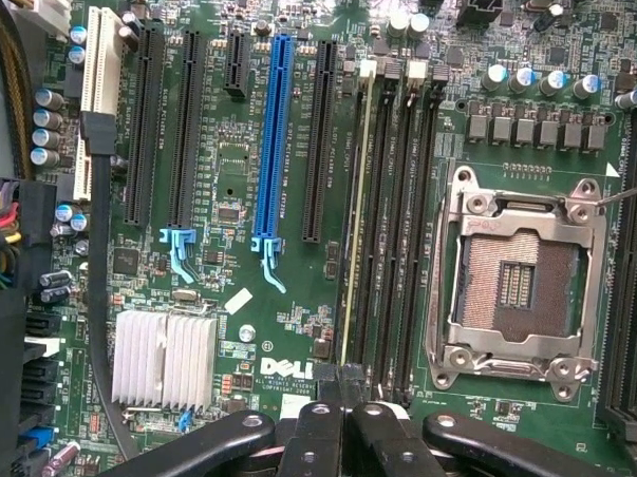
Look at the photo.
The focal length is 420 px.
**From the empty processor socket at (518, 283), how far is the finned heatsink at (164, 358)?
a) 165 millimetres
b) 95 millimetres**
a

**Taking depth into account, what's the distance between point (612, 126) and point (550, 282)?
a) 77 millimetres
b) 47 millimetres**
a

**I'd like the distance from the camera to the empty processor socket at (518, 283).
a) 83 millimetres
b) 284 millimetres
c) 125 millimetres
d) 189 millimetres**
d

